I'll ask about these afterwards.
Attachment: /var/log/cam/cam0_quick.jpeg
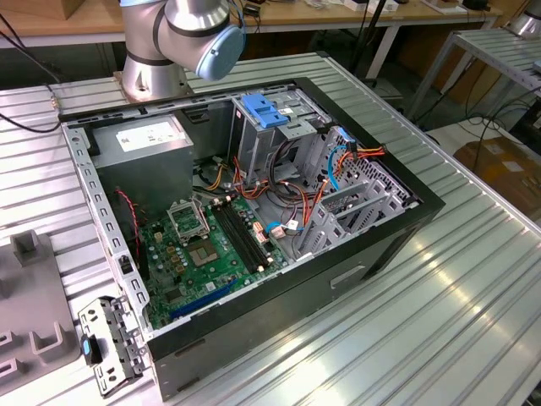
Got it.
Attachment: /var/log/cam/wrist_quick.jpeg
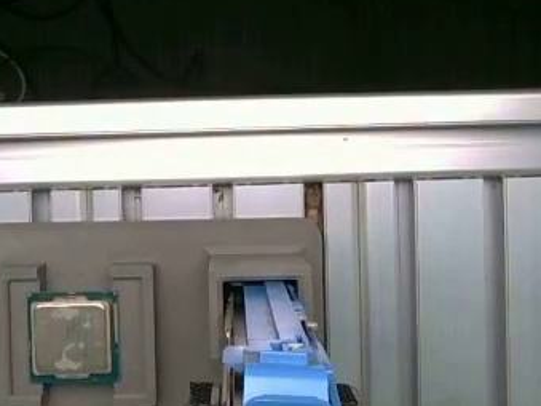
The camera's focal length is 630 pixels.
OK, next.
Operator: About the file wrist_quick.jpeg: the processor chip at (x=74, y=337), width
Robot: around 36 mm
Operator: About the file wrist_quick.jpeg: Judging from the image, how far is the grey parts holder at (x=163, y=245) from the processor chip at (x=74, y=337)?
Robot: around 52 mm
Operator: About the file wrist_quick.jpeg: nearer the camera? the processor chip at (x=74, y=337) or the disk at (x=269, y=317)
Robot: the disk
